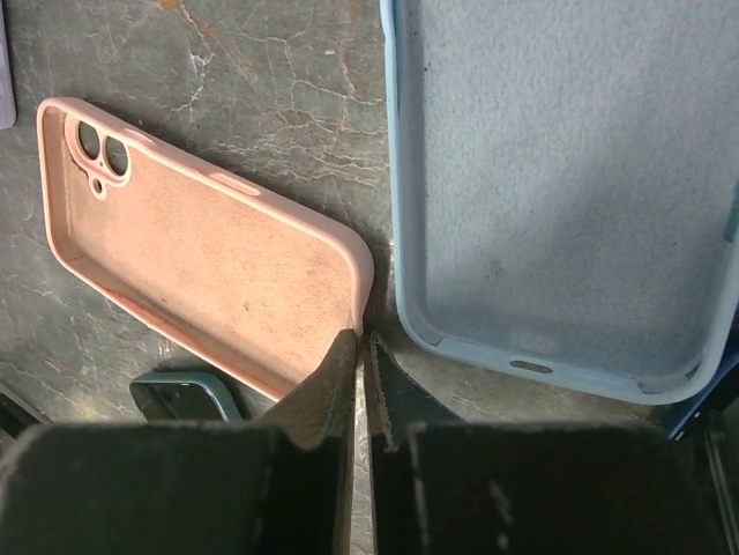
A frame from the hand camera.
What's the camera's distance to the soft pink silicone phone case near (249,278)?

0.163 metres.

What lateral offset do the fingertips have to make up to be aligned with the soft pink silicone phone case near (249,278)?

0.040 metres to the left.

